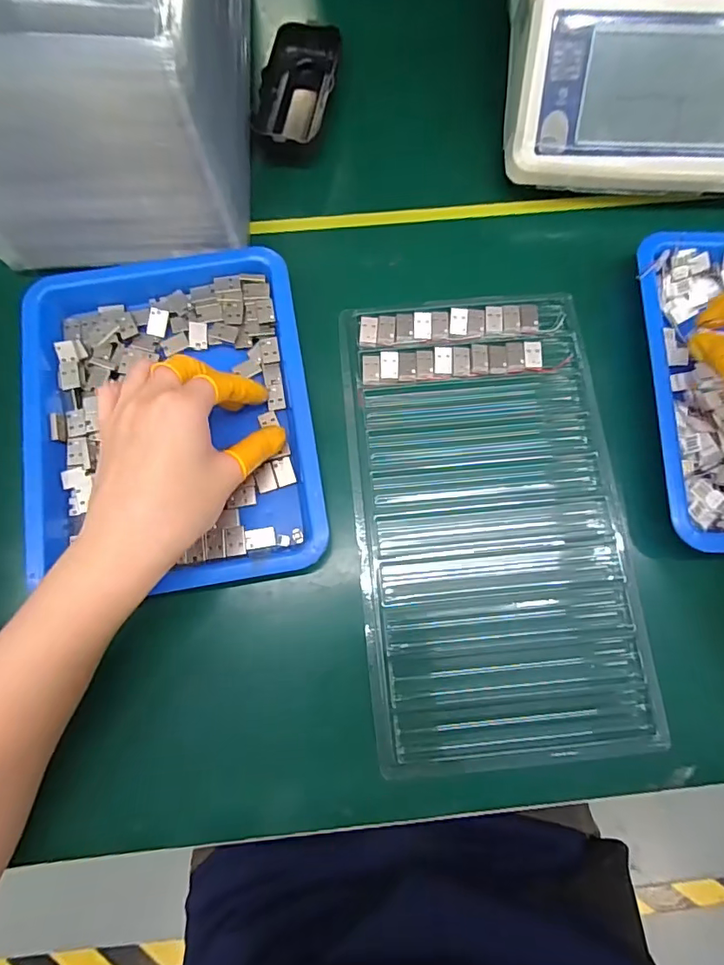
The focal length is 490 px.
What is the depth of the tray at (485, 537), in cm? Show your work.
Edge pixels: (482, 300), (528, 767)
True span ≈ 29.6 cm
Apparent span = sqrt((528 - 482)^2 + (767 - 300)^2) = 469 px
Distance from the camera = focal length * true span / apparent span = 490 * 29.6 / 469 = 30.9 cm
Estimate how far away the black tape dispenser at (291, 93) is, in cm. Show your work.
Edge pixels: (308, 24), (285, 148)
True span ≈ 9.7 cm
Apparent span = sqrt((308 - 285)^2 + (148 - 24)^2) = 126 px
Distance from the camera = focal length * true span / apparent span = 490 * 9.7 / 126 = 37.7 cm
